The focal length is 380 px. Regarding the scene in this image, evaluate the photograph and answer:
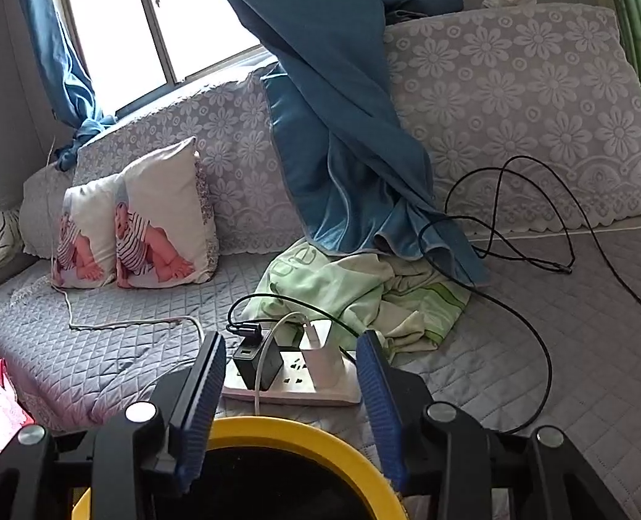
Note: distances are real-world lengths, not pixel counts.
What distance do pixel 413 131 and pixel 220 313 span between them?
0.539 m

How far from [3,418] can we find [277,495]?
0.489 m

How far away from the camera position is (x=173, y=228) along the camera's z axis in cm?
92.2

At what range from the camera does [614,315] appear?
0.400 meters

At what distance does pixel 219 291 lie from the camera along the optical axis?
2.785 feet

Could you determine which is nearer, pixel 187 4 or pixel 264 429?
pixel 264 429

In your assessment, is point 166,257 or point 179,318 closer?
point 179,318

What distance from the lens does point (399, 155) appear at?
0.638 metres

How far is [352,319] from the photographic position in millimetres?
492

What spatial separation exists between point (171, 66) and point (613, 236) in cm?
177.8

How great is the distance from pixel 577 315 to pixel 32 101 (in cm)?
296.8

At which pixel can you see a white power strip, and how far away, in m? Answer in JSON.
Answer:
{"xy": [293, 379], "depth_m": 0.458}

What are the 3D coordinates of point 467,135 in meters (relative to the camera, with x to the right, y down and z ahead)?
(0.297, -0.244, 0.689)

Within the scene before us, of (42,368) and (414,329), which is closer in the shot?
(414,329)

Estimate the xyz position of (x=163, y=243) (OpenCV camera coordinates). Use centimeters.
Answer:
(-40.4, -4.2, 92.3)

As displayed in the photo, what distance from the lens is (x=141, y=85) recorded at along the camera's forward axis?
1.628 m

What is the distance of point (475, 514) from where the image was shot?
5.1 centimetres

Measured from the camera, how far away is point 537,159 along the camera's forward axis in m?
0.625

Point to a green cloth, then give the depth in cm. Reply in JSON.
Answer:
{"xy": [367, 293], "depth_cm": 53.9}
